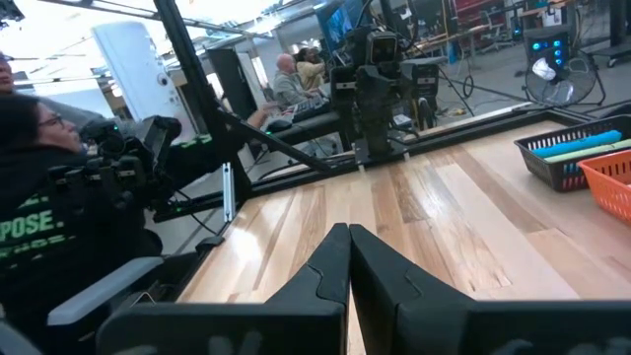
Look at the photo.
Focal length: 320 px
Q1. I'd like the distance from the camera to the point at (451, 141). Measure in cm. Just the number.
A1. 72.3

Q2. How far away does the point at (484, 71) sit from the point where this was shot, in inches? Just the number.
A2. 171.7

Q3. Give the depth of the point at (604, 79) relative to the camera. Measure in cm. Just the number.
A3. 313.1

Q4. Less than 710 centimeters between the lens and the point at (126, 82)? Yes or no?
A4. Yes

